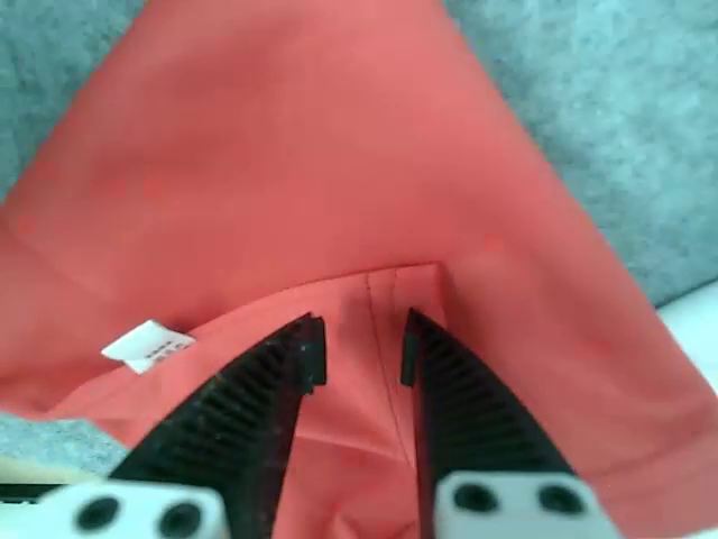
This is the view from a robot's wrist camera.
The spot at (343, 194) is at a depth of 11.9cm.
The distance from the spot at (193, 130) to the spot at (196, 302) is 4.8cm.
In the real scene, the spot at (343, 194) and the spot at (341, 284) are separated by 2.5cm, point to point.
The spot at (360, 226) has a depth from the camera of 12.2cm.
In this image, the depth of the spot at (71, 231) is roughly 12.5cm.
From the lens, the spot at (193, 130) is about 11.0cm away.
